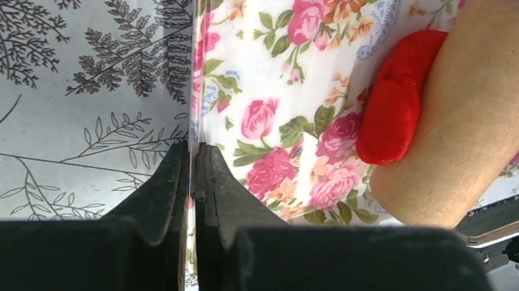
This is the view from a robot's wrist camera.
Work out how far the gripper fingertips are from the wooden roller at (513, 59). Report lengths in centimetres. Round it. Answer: 11 cm
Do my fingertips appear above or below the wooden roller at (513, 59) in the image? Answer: below
